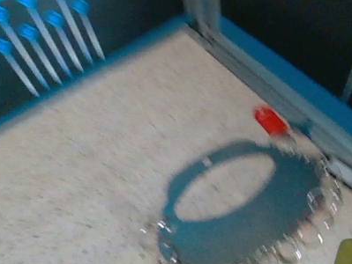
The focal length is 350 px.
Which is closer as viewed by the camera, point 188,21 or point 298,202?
point 298,202

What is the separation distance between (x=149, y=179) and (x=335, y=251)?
0.613 ft

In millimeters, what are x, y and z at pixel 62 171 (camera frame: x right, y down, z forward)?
(-131, 45, 394)

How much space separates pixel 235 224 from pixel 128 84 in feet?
0.76

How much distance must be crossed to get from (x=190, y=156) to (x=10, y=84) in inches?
10.54

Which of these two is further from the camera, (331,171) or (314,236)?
(331,171)

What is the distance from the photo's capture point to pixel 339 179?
34.2 centimetres

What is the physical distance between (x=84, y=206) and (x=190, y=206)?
114mm

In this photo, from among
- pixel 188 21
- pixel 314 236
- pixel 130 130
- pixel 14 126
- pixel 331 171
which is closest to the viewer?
pixel 314 236

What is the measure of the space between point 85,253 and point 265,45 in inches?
13.49

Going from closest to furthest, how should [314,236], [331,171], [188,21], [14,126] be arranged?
1. [314,236]
2. [331,171]
3. [14,126]
4. [188,21]

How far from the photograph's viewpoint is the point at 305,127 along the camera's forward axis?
381mm

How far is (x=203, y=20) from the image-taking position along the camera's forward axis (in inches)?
20.51

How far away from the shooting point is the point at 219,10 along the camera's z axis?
519 millimetres

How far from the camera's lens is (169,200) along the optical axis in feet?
1.16

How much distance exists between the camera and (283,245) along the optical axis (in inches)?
12.37

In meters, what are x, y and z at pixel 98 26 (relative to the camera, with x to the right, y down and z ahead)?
(-0.108, -0.147, 0.471)

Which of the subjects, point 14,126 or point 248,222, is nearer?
point 248,222

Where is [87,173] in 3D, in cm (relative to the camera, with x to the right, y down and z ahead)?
(-10.0, 4.6, 38.7)

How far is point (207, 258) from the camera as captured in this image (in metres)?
0.32

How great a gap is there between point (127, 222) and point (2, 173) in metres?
0.17

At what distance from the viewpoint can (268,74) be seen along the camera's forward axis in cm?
43.3

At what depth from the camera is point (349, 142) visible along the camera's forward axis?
365 mm
